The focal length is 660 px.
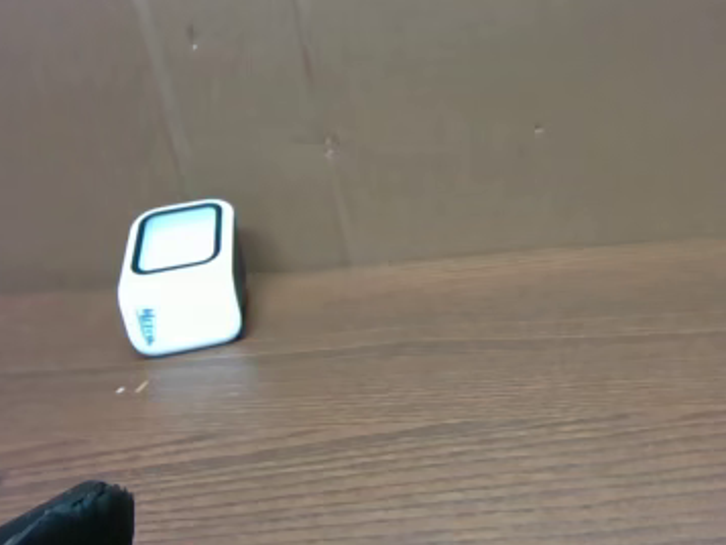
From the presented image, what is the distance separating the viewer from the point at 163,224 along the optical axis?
593mm

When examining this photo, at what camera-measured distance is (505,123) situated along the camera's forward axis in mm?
571

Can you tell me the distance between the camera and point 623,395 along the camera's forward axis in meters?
0.39

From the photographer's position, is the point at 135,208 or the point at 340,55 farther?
the point at 135,208

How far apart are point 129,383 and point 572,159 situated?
410 millimetres

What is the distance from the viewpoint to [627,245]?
58.6 cm

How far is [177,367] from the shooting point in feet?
1.76

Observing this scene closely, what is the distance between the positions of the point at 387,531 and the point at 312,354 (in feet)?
0.65

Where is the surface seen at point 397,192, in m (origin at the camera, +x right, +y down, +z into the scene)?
(0.034, -0.075, 0.621)

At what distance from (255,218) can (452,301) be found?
227 millimetres

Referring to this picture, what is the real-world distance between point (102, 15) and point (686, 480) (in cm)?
58.9

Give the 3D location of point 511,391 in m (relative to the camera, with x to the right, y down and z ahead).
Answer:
(0.097, 0.078, 0.422)

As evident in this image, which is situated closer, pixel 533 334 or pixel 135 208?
pixel 533 334

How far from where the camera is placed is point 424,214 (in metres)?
0.62

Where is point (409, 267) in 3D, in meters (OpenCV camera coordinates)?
(0.046, -0.005, 0.630)

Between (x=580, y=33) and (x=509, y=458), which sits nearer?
(x=509, y=458)

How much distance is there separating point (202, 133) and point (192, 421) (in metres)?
0.29

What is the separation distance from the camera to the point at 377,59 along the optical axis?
57.2cm

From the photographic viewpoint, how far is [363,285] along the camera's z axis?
0.61m

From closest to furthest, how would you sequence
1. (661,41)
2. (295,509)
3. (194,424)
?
(295,509)
(194,424)
(661,41)

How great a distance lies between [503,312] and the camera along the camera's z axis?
0.52 metres

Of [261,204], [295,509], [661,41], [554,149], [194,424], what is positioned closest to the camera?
[295,509]

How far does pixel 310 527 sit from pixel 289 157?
371mm
